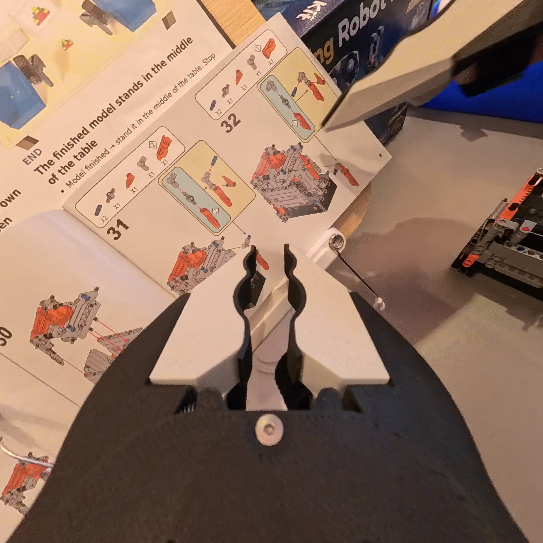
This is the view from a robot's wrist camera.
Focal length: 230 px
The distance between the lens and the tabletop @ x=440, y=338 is 26 centimeters.
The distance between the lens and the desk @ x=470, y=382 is 24 centimeters.
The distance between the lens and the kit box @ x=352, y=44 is 24 centimeters.
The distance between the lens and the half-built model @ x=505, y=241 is 21 centimeters.
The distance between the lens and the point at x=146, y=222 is 14 centimeters.
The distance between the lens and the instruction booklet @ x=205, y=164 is 14 centimeters.
